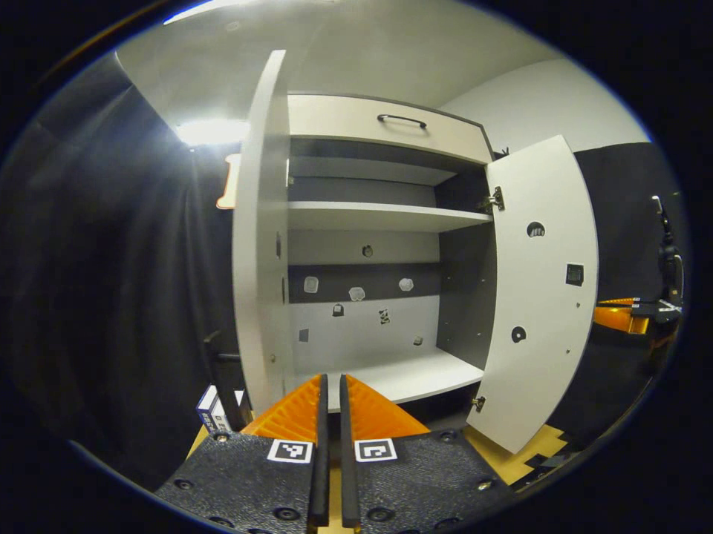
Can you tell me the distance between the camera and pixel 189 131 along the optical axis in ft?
2.757

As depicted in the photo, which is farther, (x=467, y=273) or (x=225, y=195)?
(x=225, y=195)

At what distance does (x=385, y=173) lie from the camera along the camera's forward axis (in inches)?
24.63

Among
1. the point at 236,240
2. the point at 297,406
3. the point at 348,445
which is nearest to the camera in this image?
the point at 348,445

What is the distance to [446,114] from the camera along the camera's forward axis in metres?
0.439

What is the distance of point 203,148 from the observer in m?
0.765

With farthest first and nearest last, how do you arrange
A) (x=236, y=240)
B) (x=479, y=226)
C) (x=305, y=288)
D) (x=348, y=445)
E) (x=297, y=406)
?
(x=305, y=288)
(x=479, y=226)
(x=236, y=240)
(x=297, y=406)
(x=348, y=445)

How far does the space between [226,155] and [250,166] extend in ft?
3.123

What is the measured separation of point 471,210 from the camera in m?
0.571

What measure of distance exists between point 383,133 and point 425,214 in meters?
0.206

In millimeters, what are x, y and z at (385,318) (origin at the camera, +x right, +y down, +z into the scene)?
(92, 184, 730)

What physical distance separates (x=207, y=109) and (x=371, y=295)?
1.561m

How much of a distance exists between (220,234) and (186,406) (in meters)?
0.772

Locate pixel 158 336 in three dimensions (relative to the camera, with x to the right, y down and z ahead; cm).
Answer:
(-64.1, 26.0, 54.5)

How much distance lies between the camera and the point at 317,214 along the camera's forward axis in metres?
0.453

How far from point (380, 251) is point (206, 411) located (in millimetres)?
696

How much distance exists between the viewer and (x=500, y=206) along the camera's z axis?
45.2cm

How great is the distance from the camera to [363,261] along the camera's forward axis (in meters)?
0.709

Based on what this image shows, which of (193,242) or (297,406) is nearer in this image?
(297,406)

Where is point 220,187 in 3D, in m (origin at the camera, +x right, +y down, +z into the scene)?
(-0.534, -0.369, 0.789)

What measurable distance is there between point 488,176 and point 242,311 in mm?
591

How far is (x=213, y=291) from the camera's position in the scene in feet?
2.520
